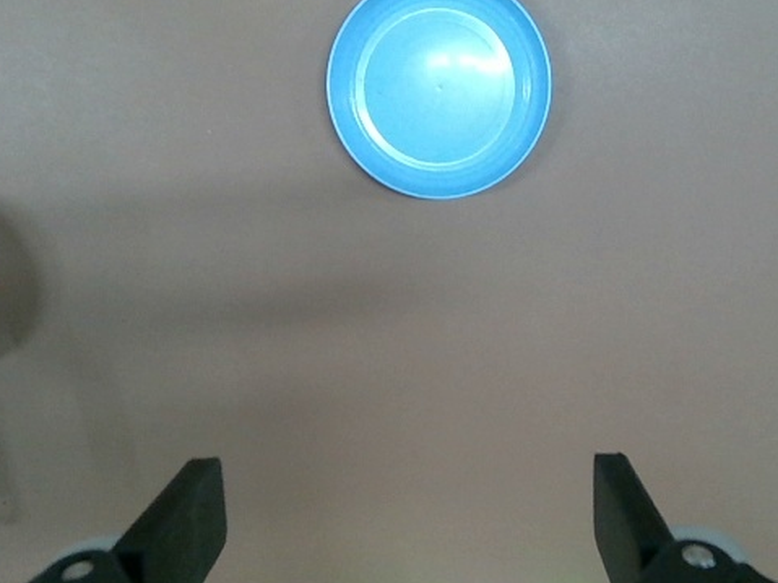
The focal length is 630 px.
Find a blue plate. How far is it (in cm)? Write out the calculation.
Location: (437, 67)
Endpoints: (327, 84), (549, 84)
Size in pixels = 549 - 327 = 222 px
True size ≈ 19.8 cm
Distance = focal length · true size / size in pixels = 630 · 19.8 / 222 = 56.2 cm
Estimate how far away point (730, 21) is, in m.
0.56
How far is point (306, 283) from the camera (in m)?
0.61
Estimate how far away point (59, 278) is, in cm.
60.7
